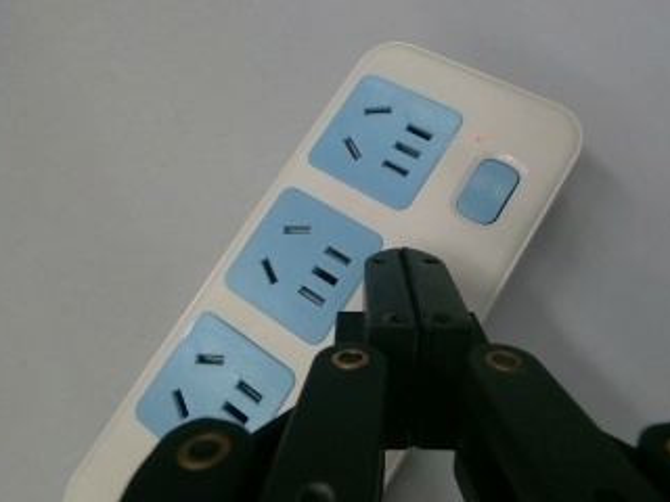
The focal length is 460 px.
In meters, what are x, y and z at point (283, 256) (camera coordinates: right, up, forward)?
(-0.014, -0.001, 0.126)

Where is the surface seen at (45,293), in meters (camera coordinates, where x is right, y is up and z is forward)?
(-0.111, -0.016, 0.178)

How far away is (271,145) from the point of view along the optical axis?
0.564 ft

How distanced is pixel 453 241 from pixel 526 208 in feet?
0.068

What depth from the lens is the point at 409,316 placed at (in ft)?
0.243

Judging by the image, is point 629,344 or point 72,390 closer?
point 629,344

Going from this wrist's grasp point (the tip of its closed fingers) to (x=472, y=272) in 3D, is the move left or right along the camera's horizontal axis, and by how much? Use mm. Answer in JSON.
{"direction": "right", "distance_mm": 21}

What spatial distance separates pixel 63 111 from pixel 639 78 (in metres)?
0.226

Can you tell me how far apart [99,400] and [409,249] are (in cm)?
12.1

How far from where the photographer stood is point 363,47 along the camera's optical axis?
0.572ft

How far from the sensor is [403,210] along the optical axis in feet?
0.400

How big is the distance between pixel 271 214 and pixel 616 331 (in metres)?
0.106

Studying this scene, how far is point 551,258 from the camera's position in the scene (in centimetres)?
13.8

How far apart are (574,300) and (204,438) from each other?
0.117 m

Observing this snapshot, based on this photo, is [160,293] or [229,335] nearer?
[229,335]

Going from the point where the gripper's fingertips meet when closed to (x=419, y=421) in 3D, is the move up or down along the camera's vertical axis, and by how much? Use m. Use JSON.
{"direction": "down", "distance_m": 0.022}

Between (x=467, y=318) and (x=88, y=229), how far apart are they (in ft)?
0.527

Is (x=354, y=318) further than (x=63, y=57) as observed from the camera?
No

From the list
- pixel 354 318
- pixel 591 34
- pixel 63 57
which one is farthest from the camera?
pixel 63 57

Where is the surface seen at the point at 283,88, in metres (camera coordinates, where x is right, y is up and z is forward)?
(-0.020, 0.063, 0.177)

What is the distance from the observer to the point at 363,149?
129 millimetres

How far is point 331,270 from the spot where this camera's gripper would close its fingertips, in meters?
0.017

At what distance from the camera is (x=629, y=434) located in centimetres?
12.1

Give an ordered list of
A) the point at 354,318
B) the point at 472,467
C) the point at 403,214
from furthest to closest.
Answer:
the point at 403,214
the point at 354,318
the point at 472,467

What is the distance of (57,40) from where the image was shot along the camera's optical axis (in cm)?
21.6

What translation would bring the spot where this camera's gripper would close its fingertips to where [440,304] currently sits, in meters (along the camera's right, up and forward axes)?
(0.005, -0.003, -0.035)

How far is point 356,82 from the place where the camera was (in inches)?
5.38
